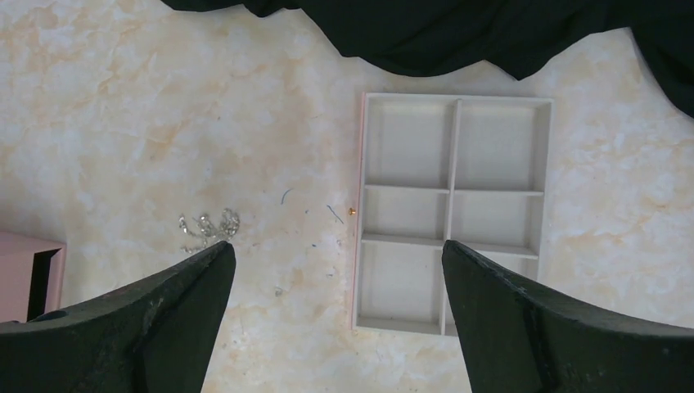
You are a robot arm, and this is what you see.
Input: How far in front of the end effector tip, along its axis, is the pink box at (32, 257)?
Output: 4 in.
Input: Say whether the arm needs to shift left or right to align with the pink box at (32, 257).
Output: Left.
